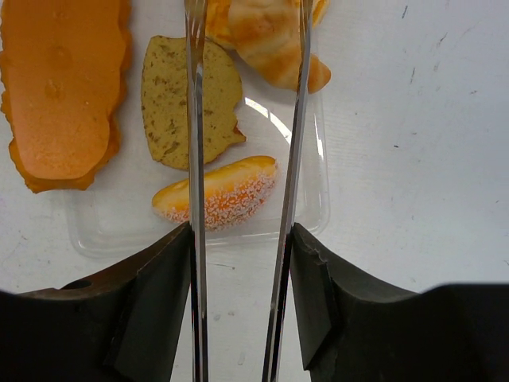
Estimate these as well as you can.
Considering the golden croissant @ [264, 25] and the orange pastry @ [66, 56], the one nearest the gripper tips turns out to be the golden croissant.
